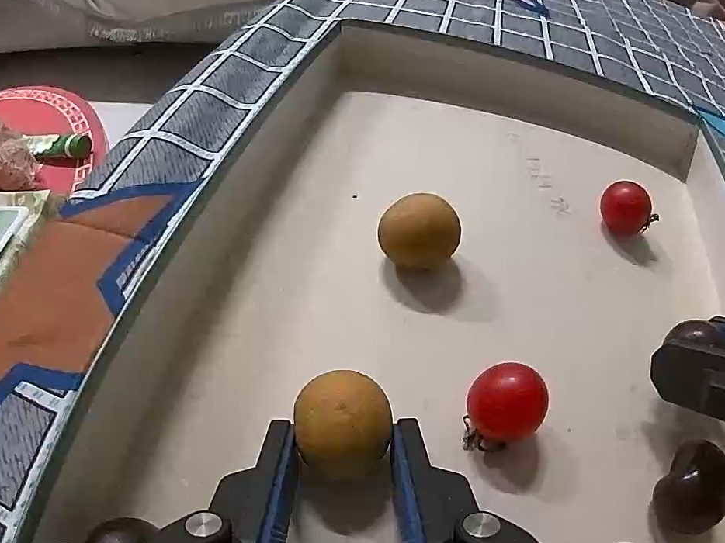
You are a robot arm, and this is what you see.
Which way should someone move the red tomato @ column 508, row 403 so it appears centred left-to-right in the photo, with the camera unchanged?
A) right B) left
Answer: B
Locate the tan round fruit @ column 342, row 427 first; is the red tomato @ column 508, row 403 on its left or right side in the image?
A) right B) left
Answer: A
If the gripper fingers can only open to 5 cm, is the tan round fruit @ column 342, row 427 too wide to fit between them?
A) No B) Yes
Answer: A
